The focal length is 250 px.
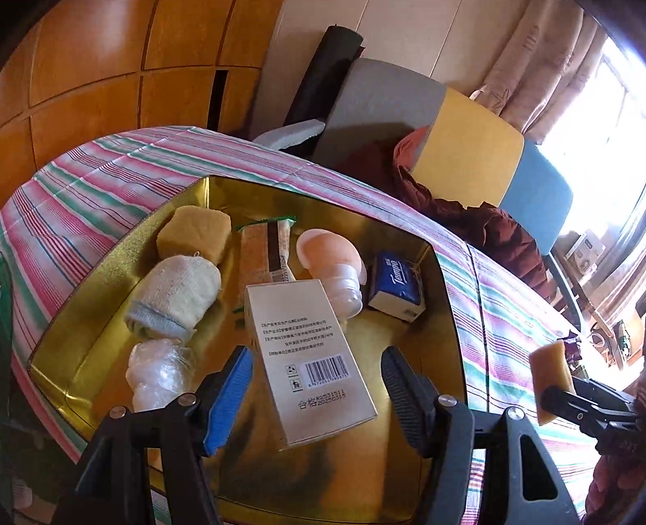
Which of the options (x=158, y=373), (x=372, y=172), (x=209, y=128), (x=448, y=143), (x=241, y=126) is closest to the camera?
(x=158, y=373)

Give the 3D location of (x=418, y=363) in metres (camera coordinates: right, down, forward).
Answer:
(0.087, 0.089, 0.203)

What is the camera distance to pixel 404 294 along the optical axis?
0.23 metres

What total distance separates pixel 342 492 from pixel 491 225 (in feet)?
2.22

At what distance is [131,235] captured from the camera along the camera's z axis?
0.539ft

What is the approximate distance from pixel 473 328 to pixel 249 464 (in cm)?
28.2

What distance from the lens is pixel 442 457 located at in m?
0.05

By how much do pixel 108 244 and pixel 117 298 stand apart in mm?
93

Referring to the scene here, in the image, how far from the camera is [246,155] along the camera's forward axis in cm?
44.0

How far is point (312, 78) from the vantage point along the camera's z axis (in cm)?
87.0

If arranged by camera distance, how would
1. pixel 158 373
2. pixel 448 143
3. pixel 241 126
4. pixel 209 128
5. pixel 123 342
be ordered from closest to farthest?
pixel 158 373 → pixel 123 342 → pixel 448 143 → pixel 209 128 → pixel 241 126

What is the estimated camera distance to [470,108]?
717 millimetres

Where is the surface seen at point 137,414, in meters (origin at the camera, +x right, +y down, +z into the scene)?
(-0.065, 0.052, 0.059)

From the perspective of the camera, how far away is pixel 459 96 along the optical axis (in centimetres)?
71.5

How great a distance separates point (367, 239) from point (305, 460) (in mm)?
227

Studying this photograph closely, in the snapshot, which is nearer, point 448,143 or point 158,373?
point 158,373

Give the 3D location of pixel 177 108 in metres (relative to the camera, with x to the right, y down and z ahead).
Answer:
(-0.526, -0.586, 0.696)

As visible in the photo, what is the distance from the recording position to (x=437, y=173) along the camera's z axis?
849 millimetres

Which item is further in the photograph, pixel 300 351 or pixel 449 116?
pixel 449 116

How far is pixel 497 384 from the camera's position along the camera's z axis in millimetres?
213

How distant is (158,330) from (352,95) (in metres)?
1.00

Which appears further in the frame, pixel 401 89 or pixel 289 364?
pixel 401 89

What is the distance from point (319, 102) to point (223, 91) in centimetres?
41.7
